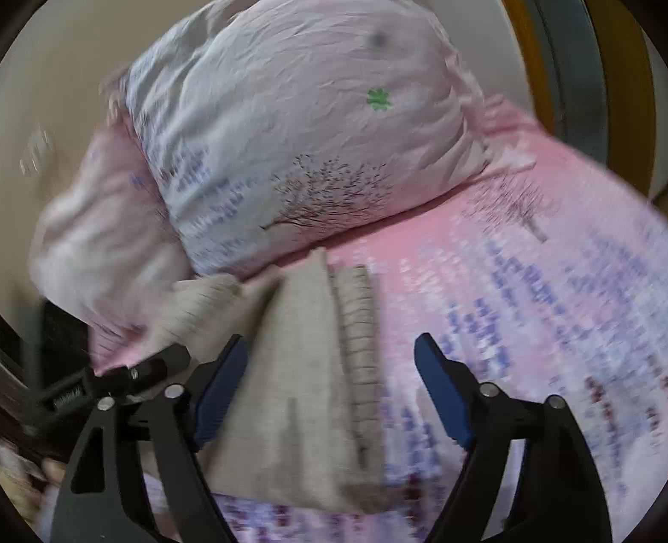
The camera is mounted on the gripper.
<question>Report the depth value at the spot at pixel 433,440. Answer in centimetres. Leave out the unit.</question>
<answer>12.2</answer>
<question>distance camera the spot at pixel 306,205
Answer in centimetres. Leave out the unit.</question>
<answer>25.7</answer>
<question>The spot at pixel 138,293 — depth in centimetres? Leave out the unit.</question>
<answer>31.5</answer>
<question>What's the distance from my viewpoint to the spot at pixel 548,180 in centimetres? Leave out the unit.</question>
<answer>21.2</answer>
<question>Checking: how far is the spot at pixel 433,440 from the spot at pixel 124,331 in centimetres? Leave out the unit.</question>
<answer>50.5</answer>
<question>Say whether the spot at pixel 279,264 is located less than 78 centimeters from the camera that shot this. (Y/N)</question>
<answer>Y</answer>
<question>Checking: how far is the spot at pixel 462,370 from my camera right now in centimetres? Leave out the unit.</question>
<answer>8.2</answer>
